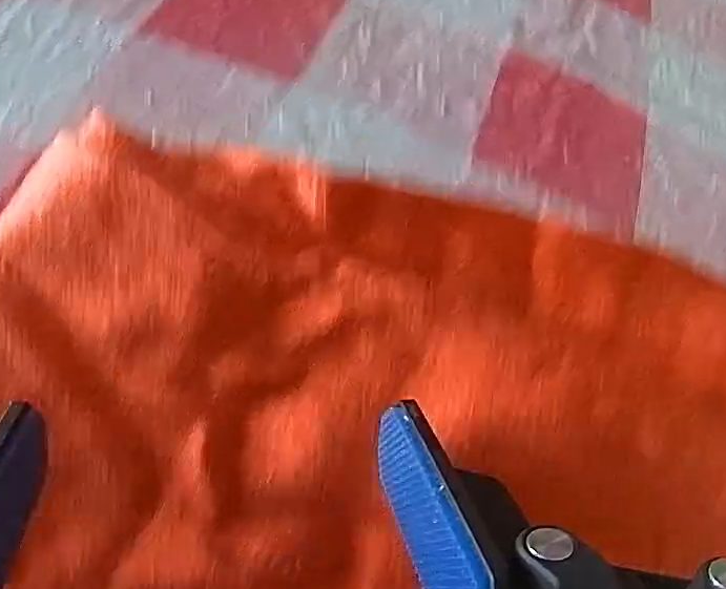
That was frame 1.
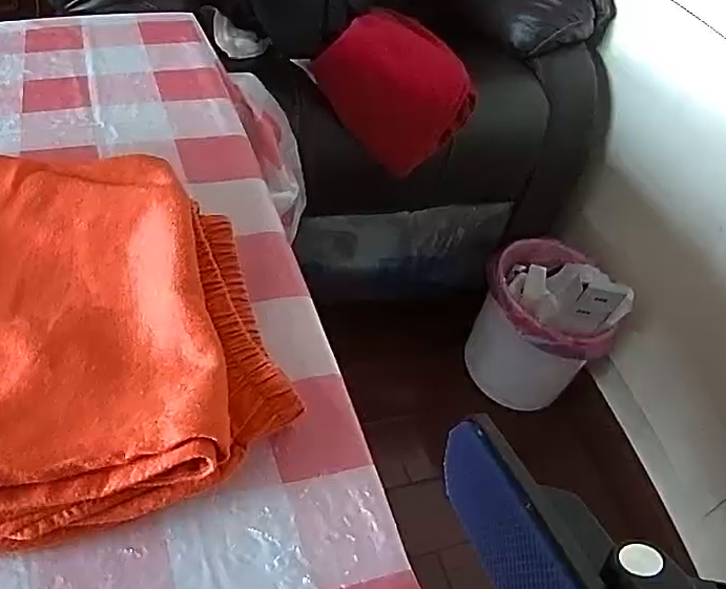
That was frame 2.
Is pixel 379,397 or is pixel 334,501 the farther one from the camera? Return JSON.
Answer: {"answer": "pixel 379,397"}
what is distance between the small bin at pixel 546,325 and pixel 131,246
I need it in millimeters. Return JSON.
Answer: {"answer_mm": 801}
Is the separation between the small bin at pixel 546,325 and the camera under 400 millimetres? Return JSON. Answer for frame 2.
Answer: {"answer": false}
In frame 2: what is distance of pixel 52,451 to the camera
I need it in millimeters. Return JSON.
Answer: {"answer_mm": 237}
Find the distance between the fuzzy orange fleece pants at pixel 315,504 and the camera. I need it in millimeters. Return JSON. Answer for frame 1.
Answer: {"answer_mm": 129}
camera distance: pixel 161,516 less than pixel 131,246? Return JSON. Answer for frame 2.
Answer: {"answer": true}
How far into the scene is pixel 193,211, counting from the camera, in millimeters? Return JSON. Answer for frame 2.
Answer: {"answer_mm": 345}
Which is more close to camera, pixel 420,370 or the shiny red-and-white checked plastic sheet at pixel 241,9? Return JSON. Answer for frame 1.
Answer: {"answer": "pixel 420,370"}
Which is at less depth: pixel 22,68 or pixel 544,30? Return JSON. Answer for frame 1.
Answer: {"answer": "pixel 22,68"}
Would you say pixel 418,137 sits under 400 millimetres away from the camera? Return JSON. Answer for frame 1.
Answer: {"answer": true}
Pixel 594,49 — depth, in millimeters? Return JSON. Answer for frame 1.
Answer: {"answer_mm": 226}
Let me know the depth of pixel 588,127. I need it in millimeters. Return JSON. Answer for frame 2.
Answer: {"answer_mm": 1040}
